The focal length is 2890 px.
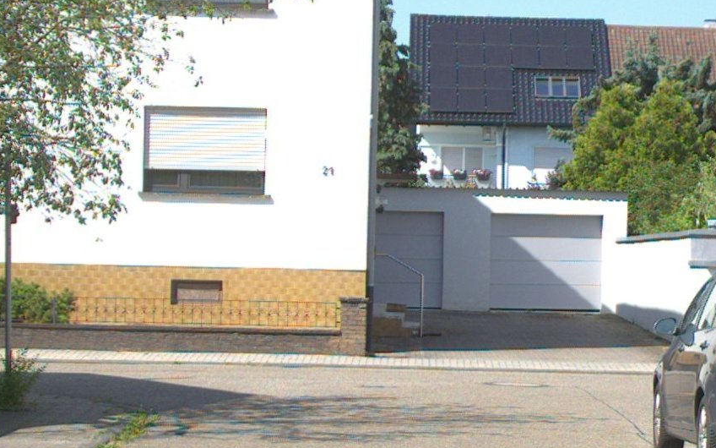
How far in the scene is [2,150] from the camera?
27.6m

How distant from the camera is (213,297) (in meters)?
44.3

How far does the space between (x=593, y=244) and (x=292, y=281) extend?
66.4 feet

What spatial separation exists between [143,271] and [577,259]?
2085 cm

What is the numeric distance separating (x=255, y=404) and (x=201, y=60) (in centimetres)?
1587

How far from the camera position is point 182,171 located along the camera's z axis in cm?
4471

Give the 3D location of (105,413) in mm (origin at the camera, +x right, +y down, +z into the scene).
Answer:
(-2349, 1753, 27015)

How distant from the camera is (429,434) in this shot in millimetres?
24968

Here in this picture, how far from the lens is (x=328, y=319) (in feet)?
145

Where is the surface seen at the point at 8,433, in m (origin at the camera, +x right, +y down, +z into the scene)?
(-2.88, 1.72, 24.03)

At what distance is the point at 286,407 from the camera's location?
28.9 m

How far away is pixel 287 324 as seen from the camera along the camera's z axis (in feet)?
139

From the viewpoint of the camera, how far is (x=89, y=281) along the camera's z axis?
145 feet

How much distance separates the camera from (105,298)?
44.3 metres

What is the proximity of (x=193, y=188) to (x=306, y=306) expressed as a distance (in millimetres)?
2481

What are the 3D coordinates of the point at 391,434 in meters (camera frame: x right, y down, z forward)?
(0.29, 1.81, 24.97)

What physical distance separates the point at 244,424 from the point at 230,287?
1811cm
